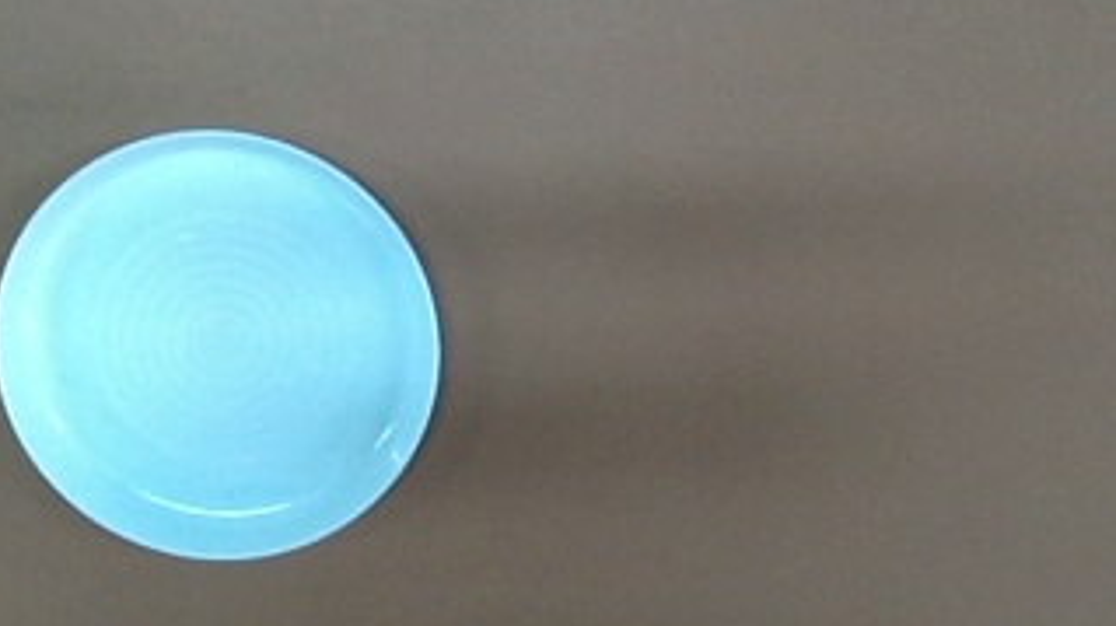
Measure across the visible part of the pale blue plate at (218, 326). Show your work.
Real size ≈ 18.3 cm
Edge pixels: (216, 131), (216, 557)
Apparent size = 557 - 131 = 426 px
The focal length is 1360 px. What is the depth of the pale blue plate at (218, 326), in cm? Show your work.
Depth = focal length · real size / apparent size = 1360 · 18.3 / 426 = 58.4 cm
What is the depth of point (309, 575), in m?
0.600
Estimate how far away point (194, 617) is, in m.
0.604
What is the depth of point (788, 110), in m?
0.560
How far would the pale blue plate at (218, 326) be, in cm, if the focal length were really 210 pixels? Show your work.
Depth = focal length · real size / apparent size = 210 · 18.3 / 426 = 9.0 cm
